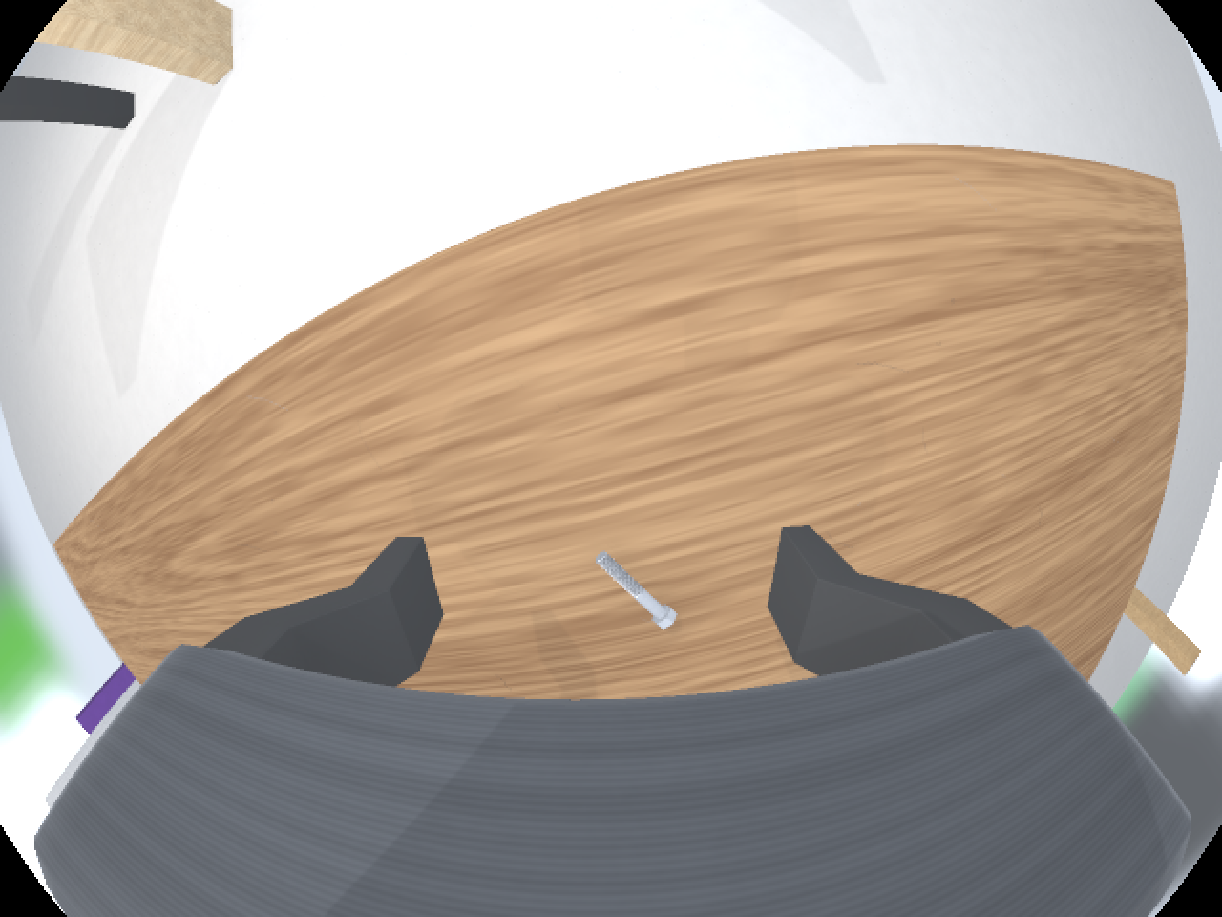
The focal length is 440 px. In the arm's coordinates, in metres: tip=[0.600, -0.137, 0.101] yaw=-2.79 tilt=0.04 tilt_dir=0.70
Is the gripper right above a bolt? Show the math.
Bolt: pixel (632, 585)
Spot straight below the gripper: (607, 511)
Gap right in the image ≈ 0.007 m
Gap up in the image ≈ -0.022 m
Image right, in the arm's axes = (cos(yaw), sin(yaw)) = (cos(-2.79), sin(-2.79)) = (-0.939, -0.344)
Image up, in the arm's axes = (-sin(yaw), cos(yaw)) = (0.344, -0.939)
Move = gap right · image right + gap up · image up = 0.007 · (-0.939, -0.344) + (-0.022) · (0.344, -0.939) = (-0.014, 0.018) m
Goal = tip + move = (0.600, -0.137) + (-0.014, 0.018) = (0.586, -0.119) m
Length of the move = √((-0.014)² + 0.018²) = 0.023 m
Lined up (within 0.02 m)? 0.023 ≥ 0.02, so no
